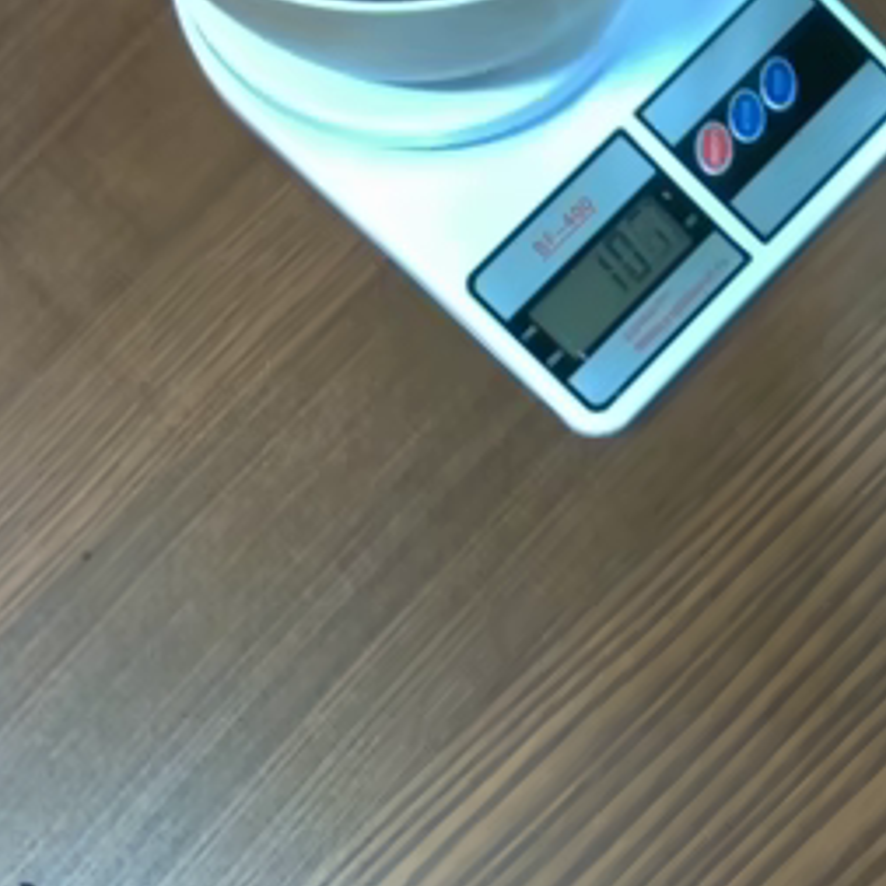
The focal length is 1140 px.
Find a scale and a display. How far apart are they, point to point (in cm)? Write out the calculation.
Scale: at (593, 190), depth ≈ 33.1 cm
Display: at (642, 246), depth ≈ 33.3 cm
Offset across the image ≈ 2.1 cm
Depth offset = 33.3 − 33.1 = 0.2 cm
Total distance = √(offset across the image² + depth offset²) = √(2.1² + 0.2²) = 2.1 cm
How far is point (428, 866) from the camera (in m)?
0.330
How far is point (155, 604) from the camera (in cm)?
33.3
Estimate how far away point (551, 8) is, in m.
0.272
